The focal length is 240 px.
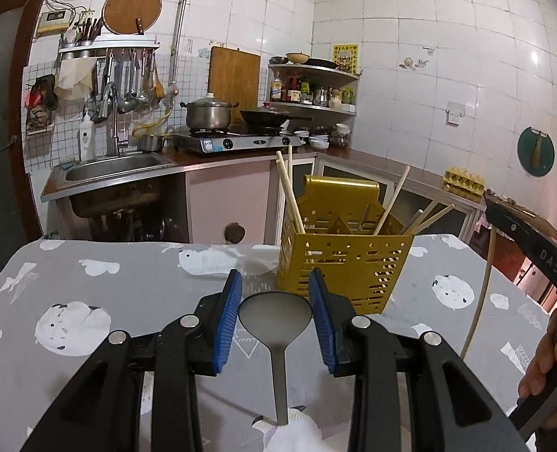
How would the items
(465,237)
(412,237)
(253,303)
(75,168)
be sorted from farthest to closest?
(465,237)
(75,168)
(412,237)
(253,303)

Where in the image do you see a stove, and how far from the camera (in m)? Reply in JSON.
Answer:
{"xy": [238, 140], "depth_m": 1.151}

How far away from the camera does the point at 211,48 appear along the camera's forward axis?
1253mm

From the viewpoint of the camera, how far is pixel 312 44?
72.05 inches

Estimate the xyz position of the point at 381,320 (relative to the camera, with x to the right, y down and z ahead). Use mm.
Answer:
(143, 132, 300)

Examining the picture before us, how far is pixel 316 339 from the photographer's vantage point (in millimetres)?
267

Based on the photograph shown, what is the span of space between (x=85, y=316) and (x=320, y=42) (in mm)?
2465

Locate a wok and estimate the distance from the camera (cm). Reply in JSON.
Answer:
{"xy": [268, 117], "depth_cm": 134.9}

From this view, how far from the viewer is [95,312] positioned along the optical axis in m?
0.23

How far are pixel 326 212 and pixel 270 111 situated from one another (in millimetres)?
1223

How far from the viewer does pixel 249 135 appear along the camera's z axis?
1.26 m

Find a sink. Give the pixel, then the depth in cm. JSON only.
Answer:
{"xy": [115, 162], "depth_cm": 94.2}

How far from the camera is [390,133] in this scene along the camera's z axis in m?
1.66

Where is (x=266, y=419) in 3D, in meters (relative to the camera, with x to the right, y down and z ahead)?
(-0.010, 0.179, 0.173)

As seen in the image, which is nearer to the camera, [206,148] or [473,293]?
[473,293]

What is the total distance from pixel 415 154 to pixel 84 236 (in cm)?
232.3

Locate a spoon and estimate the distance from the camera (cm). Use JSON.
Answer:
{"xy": [276, 320], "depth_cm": 11.2}

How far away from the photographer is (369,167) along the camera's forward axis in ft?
4.30

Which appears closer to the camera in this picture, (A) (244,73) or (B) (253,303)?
(B) (253,303)

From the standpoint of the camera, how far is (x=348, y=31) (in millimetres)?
1553

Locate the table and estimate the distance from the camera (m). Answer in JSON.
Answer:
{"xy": [115, 280], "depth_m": 0.296}

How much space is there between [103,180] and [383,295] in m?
0.89

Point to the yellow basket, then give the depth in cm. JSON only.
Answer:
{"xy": [343, 259], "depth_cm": 26.1}
